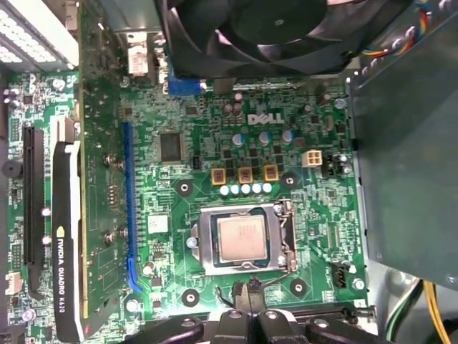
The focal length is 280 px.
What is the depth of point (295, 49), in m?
0.14
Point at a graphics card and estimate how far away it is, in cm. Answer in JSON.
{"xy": [68, 237], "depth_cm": 12.1}
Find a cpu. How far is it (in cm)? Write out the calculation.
Position in the image: (245, 239)
Opposite edges: (218, 240), (266, 236)
Apparent size = √((266 − 218)² + (240 − 236)²) = 48 px
Physical size ≈ 3.1 cm
Distance from the camera = focal length × physical size / apparent size = 280 × 3.1 / 48 = 18.1 cm
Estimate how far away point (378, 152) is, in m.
0.19
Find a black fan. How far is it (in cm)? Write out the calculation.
Position in the image: (287, 36)
Opposite edges: (167, 39), (373, 39)
Apparent size = 373 − 167 = 206 px
Physical size ≈ 9.1 cm
Distance from the camera = focal length × physical size / apparent size = 280 × 9.1 / 206 = 12.4 cm
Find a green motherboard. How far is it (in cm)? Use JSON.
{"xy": [179, 208], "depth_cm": 19.2}
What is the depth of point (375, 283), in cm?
20.5
